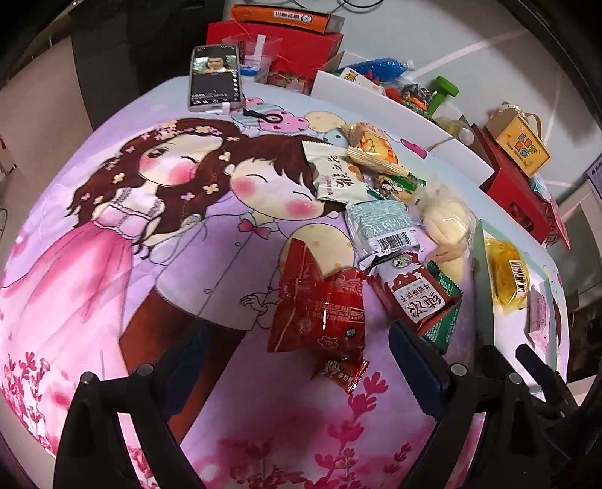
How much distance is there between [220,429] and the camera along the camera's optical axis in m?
0.120

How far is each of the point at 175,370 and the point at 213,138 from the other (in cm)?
23.1

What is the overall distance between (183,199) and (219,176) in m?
0.039

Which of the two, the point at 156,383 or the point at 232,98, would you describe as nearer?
the point at 156,383

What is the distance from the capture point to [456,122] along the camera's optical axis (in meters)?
0.387

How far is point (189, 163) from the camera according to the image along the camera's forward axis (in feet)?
0.632

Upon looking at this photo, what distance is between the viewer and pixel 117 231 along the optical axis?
0.516ft

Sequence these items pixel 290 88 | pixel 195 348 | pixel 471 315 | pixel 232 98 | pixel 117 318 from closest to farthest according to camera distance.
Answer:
1. pixel 195 348
2. pixel 117 318
3. pixel 471 315
4. pixel 232 98
5. pixel 290 88

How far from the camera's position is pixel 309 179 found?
22.5cm

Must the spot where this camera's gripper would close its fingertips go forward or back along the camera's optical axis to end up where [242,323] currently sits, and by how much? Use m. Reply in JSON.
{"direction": "forward", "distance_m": 0.026}

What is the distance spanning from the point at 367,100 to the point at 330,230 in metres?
0.298

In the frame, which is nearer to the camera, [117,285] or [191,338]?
[191,338]

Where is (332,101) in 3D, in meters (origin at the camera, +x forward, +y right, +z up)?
(0.349, 0.060, 0.288)

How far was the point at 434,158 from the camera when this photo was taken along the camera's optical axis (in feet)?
1.062

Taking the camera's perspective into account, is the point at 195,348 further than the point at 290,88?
No

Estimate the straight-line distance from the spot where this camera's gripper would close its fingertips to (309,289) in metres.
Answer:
0.018

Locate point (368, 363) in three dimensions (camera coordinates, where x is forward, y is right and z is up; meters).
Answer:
(0.154, 0.051, -0.077)

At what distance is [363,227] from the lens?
189 millimetres

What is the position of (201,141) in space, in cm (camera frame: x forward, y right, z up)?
(20.8, -10.5, 12.5)

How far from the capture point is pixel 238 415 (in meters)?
0.128

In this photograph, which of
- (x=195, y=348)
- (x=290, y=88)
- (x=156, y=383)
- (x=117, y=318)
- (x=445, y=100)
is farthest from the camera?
(x=445, y=100)

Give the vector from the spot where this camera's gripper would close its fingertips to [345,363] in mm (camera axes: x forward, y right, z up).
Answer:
(15, 31, -37)

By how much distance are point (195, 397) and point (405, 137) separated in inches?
18.93

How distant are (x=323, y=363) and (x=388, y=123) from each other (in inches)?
15.97

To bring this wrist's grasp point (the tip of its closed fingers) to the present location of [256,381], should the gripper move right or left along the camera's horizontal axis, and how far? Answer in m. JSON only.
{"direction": "left", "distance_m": 0.029}

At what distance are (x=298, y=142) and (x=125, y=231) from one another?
207 millimetres

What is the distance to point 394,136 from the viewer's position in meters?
0.316
